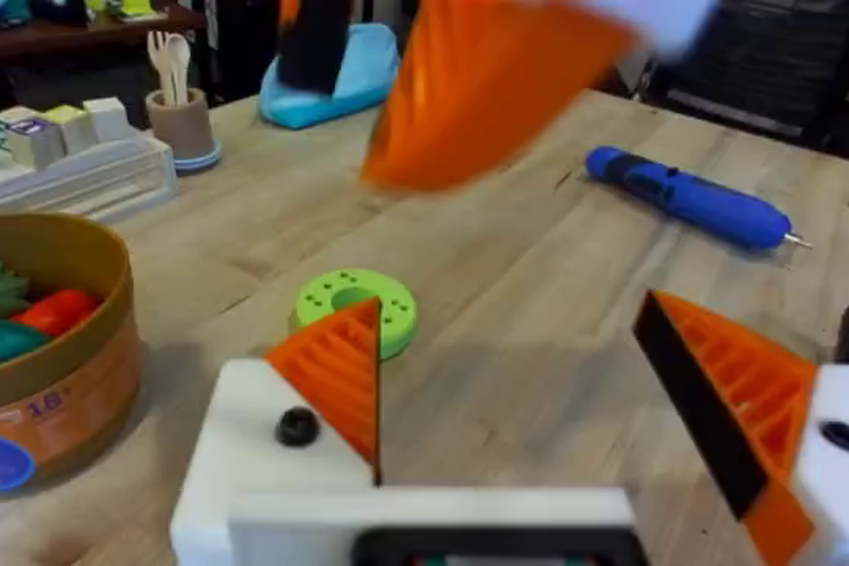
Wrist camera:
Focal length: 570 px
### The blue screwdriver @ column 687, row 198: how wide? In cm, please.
4.4 centimetres

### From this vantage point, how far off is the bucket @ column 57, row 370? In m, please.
0.263 metres

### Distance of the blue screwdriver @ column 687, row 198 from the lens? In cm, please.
56.4 centimetres

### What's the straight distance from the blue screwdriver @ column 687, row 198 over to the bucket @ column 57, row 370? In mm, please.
562 millimetres

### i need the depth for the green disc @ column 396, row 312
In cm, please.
41.2 centimetres

